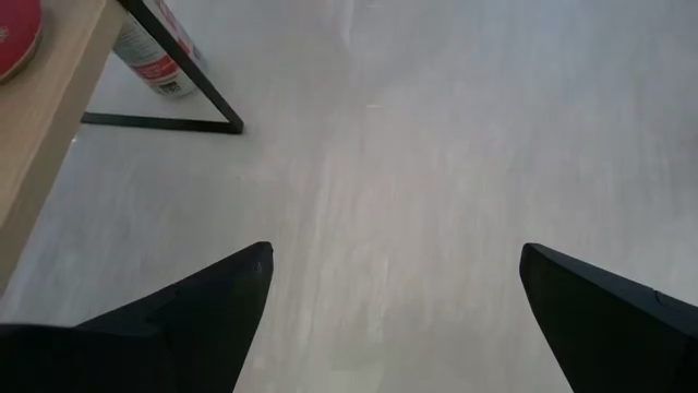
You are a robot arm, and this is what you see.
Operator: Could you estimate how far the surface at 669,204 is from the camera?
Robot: In camera coordinates, the surface at 669,204 has a depth of 25 cm.
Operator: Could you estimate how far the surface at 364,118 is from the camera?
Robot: In camera coordinates, the surface at 364,118 has a depth of 30 cm.
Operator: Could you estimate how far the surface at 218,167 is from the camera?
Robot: In camera coordinates, the surface at 218,167 has a depth of 30 cm.
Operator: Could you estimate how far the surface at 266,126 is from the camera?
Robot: In camera coordinates, the surface at 266,126 has a depth of 31 cm.
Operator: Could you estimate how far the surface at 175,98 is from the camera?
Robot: In camera coordinates, the surface at 175,98 has a depth of 33 cm.
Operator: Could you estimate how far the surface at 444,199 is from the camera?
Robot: In camera coordinates, the surface at 444,199 has a depth of 27 cm.
